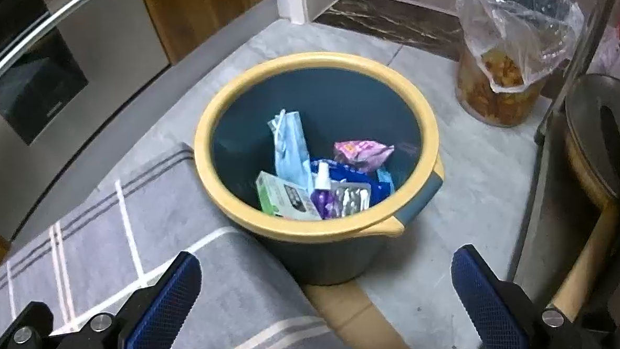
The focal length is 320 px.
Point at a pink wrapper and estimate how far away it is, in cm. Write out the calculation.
Position in the image: (364, 153)
Edges: (334, 156), (389, 156)
Span in pixels = 389 − 334 = 55 px
True span ≈ 7.6 cm
Depth = focal length × true span ÷ span in pixels = 320 × 7.6 ÷ 55 = 44.2 cm
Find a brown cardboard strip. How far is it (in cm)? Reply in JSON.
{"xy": [364, 327], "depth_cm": 44.2}
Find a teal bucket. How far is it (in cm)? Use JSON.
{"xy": [317, 61], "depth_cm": 40.8}
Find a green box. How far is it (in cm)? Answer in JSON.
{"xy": [283, 198], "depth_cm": 38.4}
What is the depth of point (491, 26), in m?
0.475
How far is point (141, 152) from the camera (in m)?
0.691
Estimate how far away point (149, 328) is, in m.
0.069
